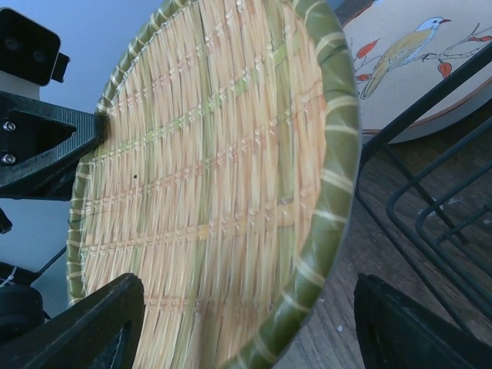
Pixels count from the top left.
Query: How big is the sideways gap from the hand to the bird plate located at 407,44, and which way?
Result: 15.7 centimeters to the right.
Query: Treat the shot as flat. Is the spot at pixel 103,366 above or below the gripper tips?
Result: Below.
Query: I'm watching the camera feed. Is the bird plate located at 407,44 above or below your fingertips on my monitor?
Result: Above.
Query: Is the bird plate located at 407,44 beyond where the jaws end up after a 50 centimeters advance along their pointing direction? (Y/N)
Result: N.
